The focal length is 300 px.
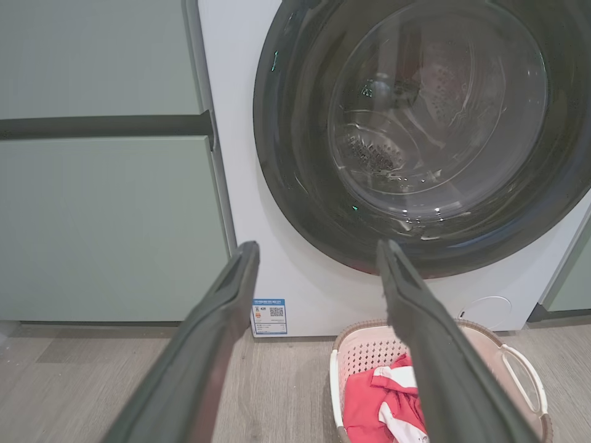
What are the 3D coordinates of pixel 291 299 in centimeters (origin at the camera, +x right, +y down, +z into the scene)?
(-0.7, 15.5, 61.5)

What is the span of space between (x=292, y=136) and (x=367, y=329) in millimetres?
369

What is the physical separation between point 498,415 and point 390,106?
0.429m

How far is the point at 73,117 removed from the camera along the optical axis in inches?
17.16

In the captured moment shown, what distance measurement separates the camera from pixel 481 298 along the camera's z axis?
591mm

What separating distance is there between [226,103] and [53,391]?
705 millimetres

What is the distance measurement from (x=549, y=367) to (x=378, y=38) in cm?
73.9

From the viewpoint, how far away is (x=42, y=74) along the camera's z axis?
1.312ft

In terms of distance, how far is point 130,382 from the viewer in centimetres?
67.5

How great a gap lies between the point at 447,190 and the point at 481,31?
0.761ft

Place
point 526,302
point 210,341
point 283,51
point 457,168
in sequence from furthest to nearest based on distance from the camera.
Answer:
point 526,302
point 457,168
point 283,51
point 210,341

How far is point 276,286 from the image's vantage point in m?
0.597

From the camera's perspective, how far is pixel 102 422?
60.6 cm

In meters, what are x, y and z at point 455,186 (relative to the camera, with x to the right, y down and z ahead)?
(0.264, -0.057, 0.475)

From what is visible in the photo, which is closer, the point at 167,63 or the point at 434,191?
the point at 167,63

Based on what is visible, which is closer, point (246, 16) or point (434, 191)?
point (246, 16)

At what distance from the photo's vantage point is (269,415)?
57.5 cm

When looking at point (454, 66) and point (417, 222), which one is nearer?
point (454, 66)

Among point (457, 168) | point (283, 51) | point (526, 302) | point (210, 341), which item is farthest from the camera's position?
point (526, 302)

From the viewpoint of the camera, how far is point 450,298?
593mm

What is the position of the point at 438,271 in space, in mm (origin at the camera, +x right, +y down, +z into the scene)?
(240, 85, 494)

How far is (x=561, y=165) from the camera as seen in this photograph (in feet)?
1.277

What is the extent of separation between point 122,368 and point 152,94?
0.605m
